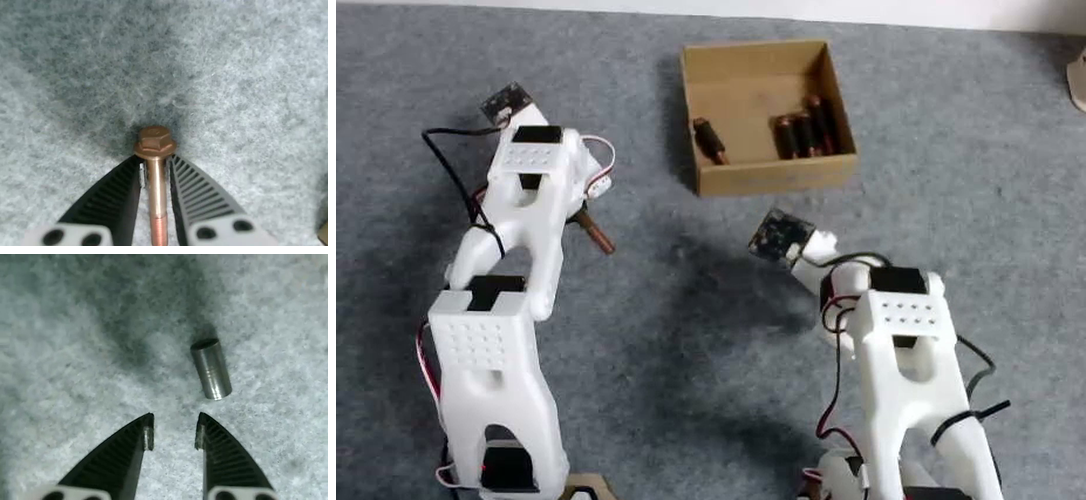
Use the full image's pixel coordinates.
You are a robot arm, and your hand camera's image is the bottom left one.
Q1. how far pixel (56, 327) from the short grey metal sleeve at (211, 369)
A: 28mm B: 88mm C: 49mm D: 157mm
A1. B

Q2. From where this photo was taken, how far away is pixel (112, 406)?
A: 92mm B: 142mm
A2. B

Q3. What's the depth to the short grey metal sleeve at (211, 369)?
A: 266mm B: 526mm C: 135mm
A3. C

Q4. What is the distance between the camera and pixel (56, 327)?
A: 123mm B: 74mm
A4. A

